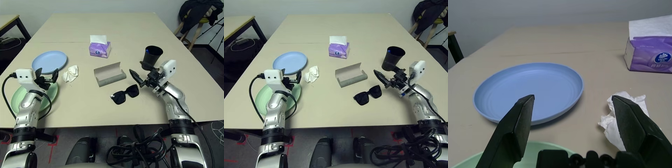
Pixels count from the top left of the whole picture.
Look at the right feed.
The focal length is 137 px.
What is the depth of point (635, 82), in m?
0.282
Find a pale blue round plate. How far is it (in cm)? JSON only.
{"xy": [530, 91], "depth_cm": 26.2}
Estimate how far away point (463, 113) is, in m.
0.221
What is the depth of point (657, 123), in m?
0.189
